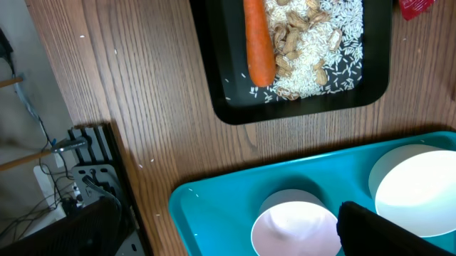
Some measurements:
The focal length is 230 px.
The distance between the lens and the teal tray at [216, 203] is 36 centimetres.
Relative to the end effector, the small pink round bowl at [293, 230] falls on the right.
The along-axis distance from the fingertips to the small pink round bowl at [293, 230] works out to 17 centimetres.
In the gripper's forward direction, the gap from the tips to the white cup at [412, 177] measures 17 centimetres.
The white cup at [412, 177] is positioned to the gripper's right.
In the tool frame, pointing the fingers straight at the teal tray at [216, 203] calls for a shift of 2 centimetres left and 19 centimetres down.
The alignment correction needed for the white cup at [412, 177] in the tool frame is 24 centimetres right and 12 centimetres down.
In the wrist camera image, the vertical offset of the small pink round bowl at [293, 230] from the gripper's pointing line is 21 centimetres down.
